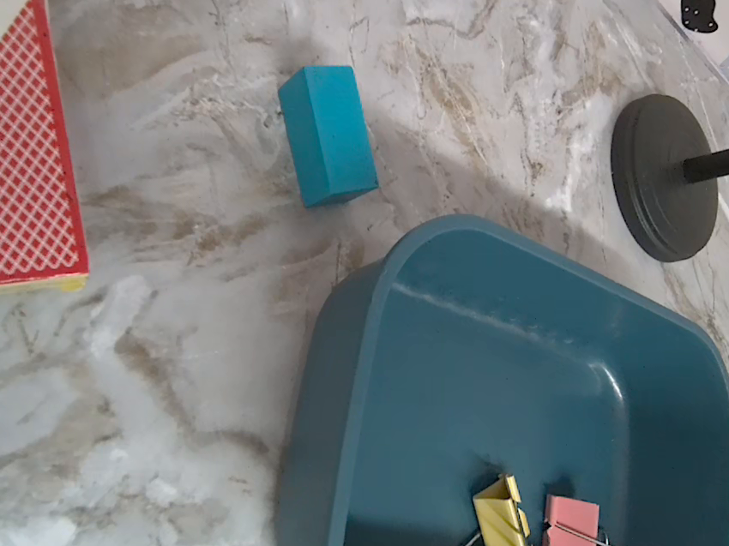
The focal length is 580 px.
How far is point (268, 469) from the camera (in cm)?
23.0
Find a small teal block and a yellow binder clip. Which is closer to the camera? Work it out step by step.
Small teal block: pixel (330, 134), depth ≈ 23.6 cm
Yellow binder clip: pixel (504, 538), depth ≈ 27.3 cm
Compare the depths: 23.6 < 27.3
Answer: small teal block
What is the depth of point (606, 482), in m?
0.338
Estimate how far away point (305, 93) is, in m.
0.236
